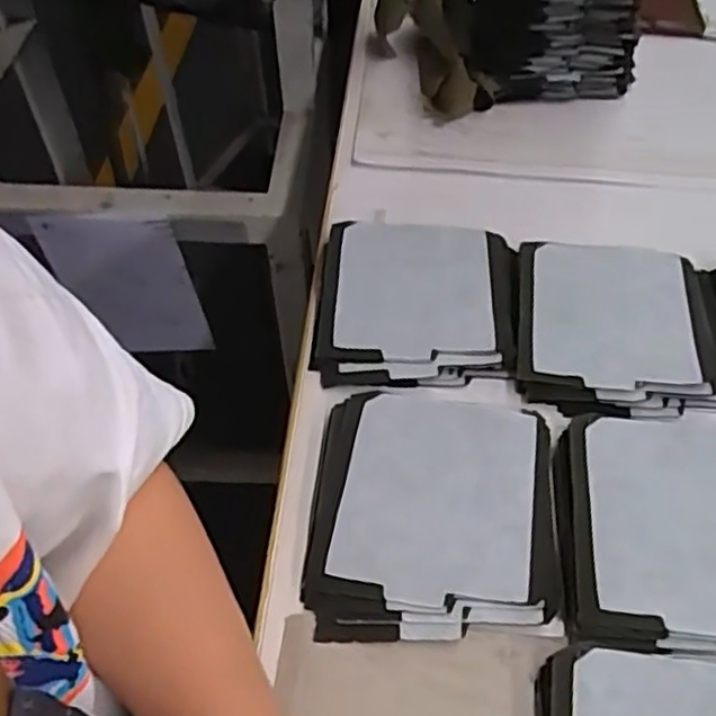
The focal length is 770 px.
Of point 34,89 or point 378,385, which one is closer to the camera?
point 378,385

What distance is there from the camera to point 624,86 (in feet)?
2.333

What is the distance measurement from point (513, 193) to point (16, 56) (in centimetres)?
72.0

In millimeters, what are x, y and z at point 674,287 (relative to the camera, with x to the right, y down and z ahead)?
(230, -50, 543)

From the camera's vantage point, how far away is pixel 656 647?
376 millimetres

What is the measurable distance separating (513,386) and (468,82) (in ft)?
1.037

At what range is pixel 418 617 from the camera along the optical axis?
1.283 feet

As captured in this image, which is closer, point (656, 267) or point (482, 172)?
point (656, 267)

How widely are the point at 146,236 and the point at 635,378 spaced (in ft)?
1.732

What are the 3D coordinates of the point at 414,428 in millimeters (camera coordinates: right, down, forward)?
(36, 44, 471)

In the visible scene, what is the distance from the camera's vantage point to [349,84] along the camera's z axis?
0.679 metres

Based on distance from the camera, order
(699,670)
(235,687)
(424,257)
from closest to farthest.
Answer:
(235,687) → (699,670) → (424,257)

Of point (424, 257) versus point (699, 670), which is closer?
point (699, 670)

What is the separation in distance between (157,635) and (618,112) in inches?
23.67

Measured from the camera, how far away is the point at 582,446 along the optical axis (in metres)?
0.460

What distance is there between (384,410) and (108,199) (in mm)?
454

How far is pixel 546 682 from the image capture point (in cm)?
37.1

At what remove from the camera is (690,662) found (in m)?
0.369

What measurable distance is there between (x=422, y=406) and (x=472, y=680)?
0.172 metres

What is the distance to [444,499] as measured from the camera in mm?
437

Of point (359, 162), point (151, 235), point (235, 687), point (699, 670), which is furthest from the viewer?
point (151, 235)

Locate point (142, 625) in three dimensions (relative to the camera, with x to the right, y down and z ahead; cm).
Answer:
(-9.5, 12.0, 34.4)

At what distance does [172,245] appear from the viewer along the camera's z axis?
2.696 ft
